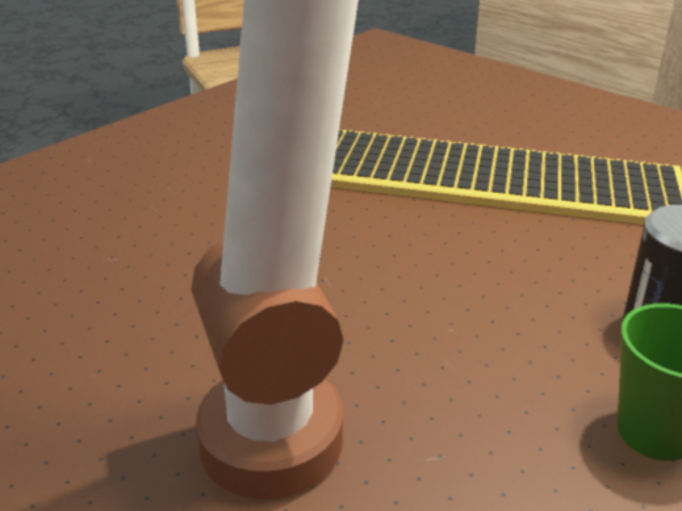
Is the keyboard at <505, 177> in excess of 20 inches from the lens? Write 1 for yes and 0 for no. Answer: 1
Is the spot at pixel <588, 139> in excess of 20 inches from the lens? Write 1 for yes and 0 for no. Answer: 1
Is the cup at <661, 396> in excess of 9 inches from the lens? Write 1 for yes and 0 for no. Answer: 1
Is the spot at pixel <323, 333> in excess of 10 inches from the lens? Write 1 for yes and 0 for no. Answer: 1
